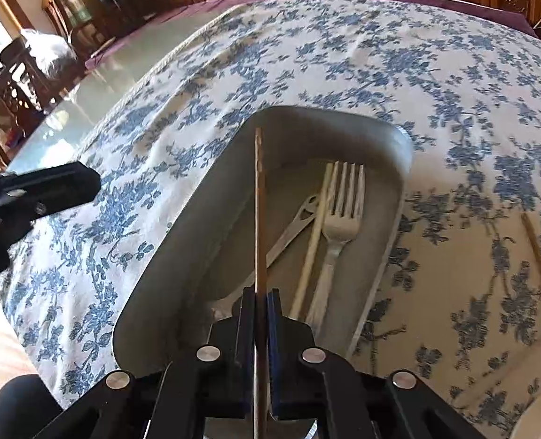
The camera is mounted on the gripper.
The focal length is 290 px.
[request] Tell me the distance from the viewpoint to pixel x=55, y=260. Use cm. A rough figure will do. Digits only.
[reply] 26
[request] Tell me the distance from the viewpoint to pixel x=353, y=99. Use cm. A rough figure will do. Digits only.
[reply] 28
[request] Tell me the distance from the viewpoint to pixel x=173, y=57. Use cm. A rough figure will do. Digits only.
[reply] 47
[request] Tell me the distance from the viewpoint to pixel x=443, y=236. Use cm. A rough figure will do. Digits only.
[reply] 18
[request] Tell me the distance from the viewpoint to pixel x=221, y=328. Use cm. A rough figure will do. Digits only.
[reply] 9
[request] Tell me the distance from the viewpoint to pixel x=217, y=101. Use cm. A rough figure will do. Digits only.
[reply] 33
